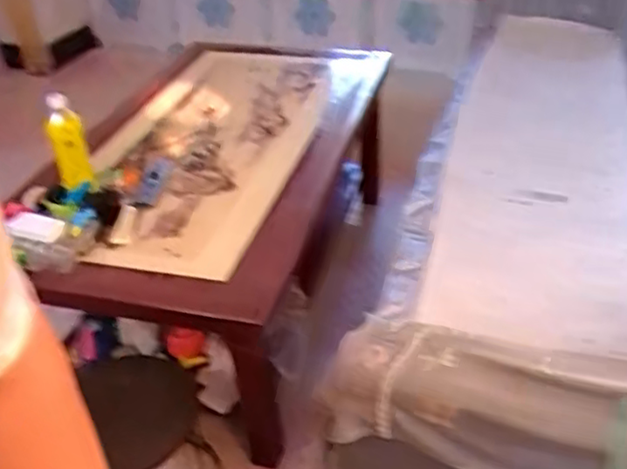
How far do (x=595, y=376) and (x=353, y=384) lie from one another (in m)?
0.335

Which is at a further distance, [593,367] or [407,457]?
[407,457]

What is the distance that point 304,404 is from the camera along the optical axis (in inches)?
57.78

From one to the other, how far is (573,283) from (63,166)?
42.83 inches

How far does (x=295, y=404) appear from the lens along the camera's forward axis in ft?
4.834

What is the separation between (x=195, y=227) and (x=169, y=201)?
4.08 inches

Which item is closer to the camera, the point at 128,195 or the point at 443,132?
the point at 128,195

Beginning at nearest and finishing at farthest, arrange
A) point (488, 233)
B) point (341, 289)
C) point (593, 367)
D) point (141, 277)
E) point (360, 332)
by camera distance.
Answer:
point (593, 367), point (360, 332), point (141, 277), point (488, 233), point (341, 289)

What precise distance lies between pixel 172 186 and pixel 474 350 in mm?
774

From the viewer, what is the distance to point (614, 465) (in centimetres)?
82.5

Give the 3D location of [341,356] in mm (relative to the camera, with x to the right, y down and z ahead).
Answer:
(43, 190, 1029)

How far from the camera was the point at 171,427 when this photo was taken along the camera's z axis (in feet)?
4.194

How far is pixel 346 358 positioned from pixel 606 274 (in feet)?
2.163

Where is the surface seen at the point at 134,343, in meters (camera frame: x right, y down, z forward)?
(-0.402, 0.246, 1.491)

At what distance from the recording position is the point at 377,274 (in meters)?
2.147

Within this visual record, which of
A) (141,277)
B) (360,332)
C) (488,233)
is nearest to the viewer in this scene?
(360,332)

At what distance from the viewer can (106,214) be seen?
4.389 feet

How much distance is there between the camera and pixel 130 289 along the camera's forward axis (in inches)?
47.12

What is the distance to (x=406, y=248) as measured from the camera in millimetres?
1489

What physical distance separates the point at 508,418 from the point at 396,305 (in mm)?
429

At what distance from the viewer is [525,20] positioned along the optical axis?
8.765 feet

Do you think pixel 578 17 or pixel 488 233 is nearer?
pixel 488 233

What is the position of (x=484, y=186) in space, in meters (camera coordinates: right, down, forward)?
(0.452, -0.126, 1.745)
